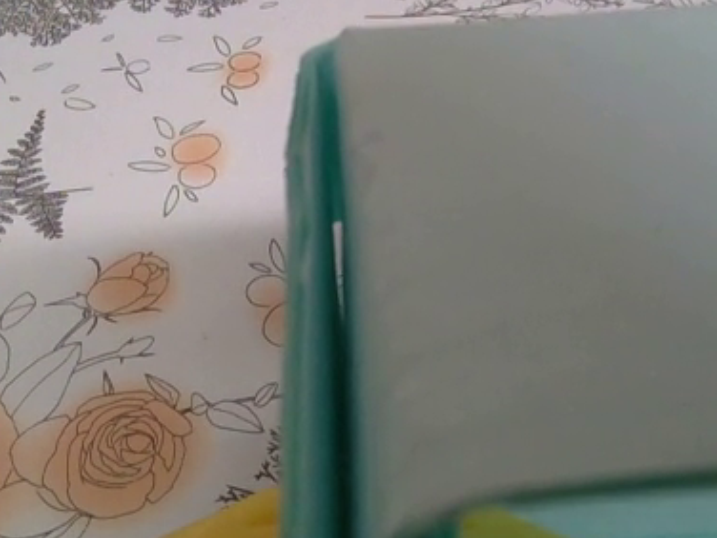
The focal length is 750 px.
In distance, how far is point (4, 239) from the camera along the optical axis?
178 millimetres

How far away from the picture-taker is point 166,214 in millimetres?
180

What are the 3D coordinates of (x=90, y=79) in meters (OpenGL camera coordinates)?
(-0.078, 0.055, -0.213)

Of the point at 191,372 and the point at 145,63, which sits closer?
the point at 191,372

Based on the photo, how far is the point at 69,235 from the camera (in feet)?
0.58

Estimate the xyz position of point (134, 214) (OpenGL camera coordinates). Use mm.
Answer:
(-55, 13, -181)

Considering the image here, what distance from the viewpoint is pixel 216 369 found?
154 mm

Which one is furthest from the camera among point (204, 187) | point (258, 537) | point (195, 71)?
point (195, 71)

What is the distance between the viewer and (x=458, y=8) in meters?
0.23

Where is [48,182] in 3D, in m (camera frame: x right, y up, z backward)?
(-0.080, 0.022, -0.189)

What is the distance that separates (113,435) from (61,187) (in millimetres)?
73

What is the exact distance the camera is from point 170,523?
13.5cm

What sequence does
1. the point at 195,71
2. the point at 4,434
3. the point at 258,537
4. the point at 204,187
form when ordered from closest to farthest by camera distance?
the point at 258,537, the point at 4,434, the point at 204,187, the point at 195,71

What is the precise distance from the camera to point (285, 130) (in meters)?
0.20

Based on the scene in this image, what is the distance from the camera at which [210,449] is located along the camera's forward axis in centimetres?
14.4

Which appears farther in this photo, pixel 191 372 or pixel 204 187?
pixel 204 187

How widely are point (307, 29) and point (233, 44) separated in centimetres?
2.3

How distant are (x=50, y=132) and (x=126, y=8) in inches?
2.30

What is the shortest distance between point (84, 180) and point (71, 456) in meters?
0.08

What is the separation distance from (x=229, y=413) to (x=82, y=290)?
48 mm

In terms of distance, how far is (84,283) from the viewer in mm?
169

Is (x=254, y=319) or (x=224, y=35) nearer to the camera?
(x=254, y=319)

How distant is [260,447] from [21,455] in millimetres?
47
